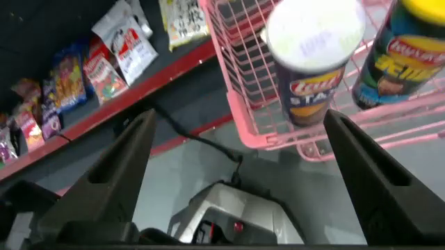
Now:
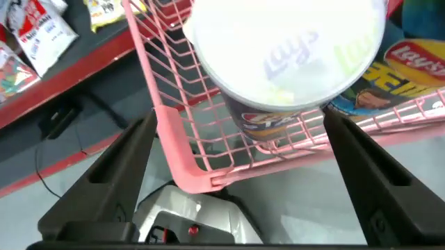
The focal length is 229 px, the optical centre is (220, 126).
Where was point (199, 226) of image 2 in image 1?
[243, 223]
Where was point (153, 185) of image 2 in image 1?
[202, 184]
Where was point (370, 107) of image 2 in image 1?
[390, 93]
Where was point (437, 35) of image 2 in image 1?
[409, 33]
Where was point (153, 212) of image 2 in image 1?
[203, 207]
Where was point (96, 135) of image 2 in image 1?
[157, 139]
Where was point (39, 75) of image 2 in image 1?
[128, 84]
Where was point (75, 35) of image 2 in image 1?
[156, 54]
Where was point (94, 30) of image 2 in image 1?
[171, 50]
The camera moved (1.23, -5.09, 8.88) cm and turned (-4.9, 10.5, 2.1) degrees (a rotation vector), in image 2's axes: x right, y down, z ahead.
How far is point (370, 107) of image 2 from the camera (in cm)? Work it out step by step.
In image 1: (390, 93)
Lens distortion: small
With the camera's turn undone = (390, 93) rotated by (4.9, -10.5, -2.1) degrees = (333, 72)
Shift in x = 333 - 370 = -37 px
Pixels from centre = 333 - 220 = 113 px
Depth = (focal length * move right - pixels from centre * move ahead) / shift = (229 * 1.23 - 113 * 8.88) / (-37) = (281.67 - 1003.44) / (-37) = -721.77 / (-37) = 19.5 cm
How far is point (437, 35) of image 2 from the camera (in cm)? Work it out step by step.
In image 1: (409, 33)
Lens distortion: small
With the camera's turn undone = (409, 33) rotated by (4.9, -10.5, -2.1) degrees = (349, 17)
Shift in x = 349 - 437 = -88 px
Pixels from centre = 349 - 220 = 129 px
Depth = (focal length * move right - pixels from centre * move ahead) / shift = (229 * 1.23 - 129 * 8.88) / (-88) = (281.67 - 1145.52) / (-88) = -863.85 / (-88) = 9.8 cm
